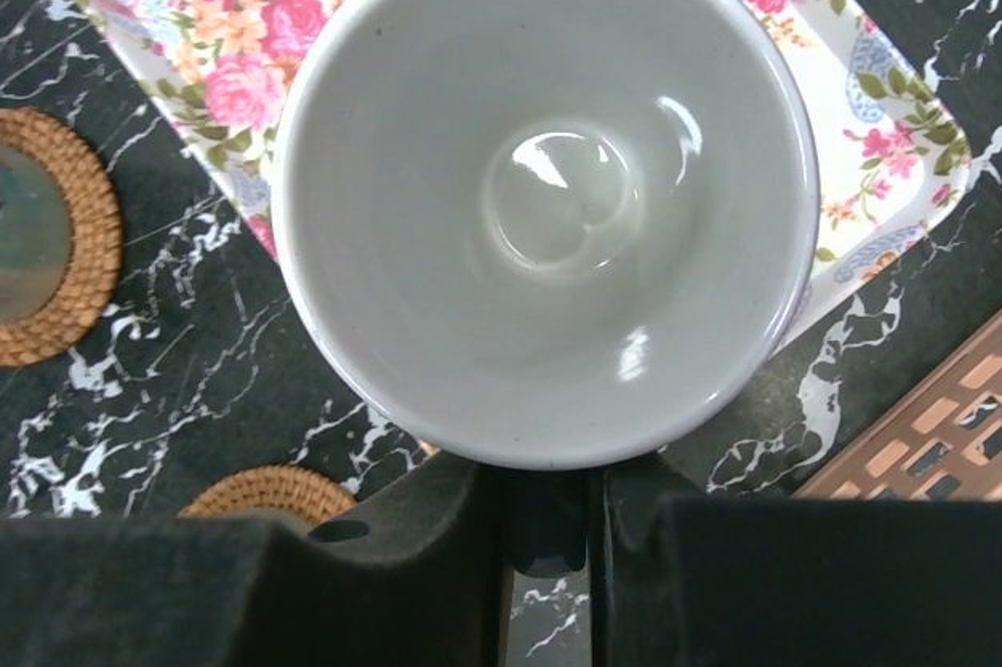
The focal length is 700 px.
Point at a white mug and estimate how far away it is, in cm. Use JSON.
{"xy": [548, 184], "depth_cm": 11.4}
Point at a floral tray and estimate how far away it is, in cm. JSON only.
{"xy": [208, 2], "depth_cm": 27.2}
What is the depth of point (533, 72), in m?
0.102
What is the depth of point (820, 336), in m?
0.250
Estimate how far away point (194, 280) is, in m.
0.281
